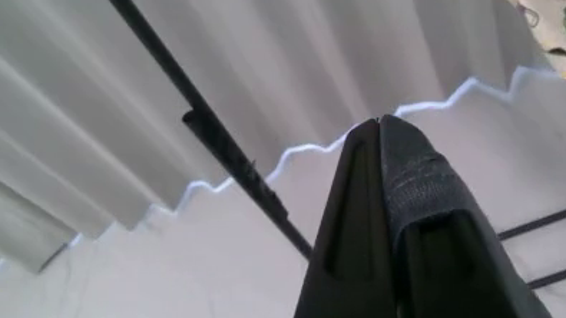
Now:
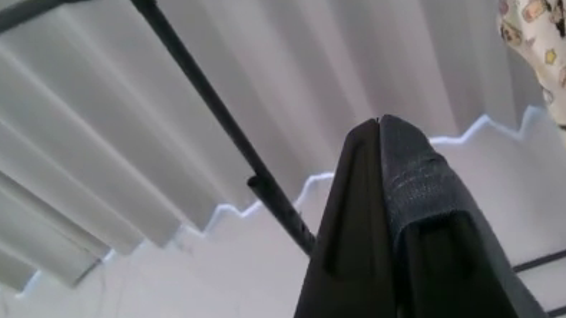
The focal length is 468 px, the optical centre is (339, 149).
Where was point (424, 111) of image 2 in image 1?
[407, 77]
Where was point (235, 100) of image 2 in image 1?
[199, 63]
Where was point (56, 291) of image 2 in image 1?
[19, 278]
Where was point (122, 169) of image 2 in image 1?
[81, 143]
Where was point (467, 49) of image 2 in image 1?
[450, 2]
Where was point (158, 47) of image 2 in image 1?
[109, 1]
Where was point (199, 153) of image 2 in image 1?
[165, 124]
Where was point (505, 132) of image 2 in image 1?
[493, 94]
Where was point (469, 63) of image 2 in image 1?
[452, 18]
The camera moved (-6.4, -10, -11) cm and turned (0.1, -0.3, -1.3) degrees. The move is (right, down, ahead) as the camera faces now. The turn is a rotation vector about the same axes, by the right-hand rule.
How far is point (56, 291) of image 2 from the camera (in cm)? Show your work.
Match in image 1: (19, 278)
Lens distortion: small
Without the rotation = (19, 278) rotated by (-0.1, 0.3, 1.3) degrees = (20, 271)
Disparity in x = 20 − 56 = -36 px
Pixels from centre = 20 − 339 = -319 px
Depth = (focal length × move right − pixels from centre × move ahead) / disparity = (468 × (-6.4) − (-319) × (-11)) / (-36) = (-2995.2 − 3509) / (-36) = -6504.2 / (-36) = 180.7 cm
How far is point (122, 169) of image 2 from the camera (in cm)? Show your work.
Match in image 1: (81, 143)
Lens distortion: small
Without the rotation = (81, 143) rotated by (-0.1, 0.3, 1.3) degrees = (84, 138)
Disparity in x = 84 − 122 = -38 px
Pixels from centre = 84 − 339 = -255 px
Depth = (focal length × move right − pixels from centre × move ahead) / disparity = (468 × (-6.4) − (-255) × (-11)) / (-38) = (-2995.2 − 2805) / (-38) = -5800.2 / (-38) = 152.6 cm
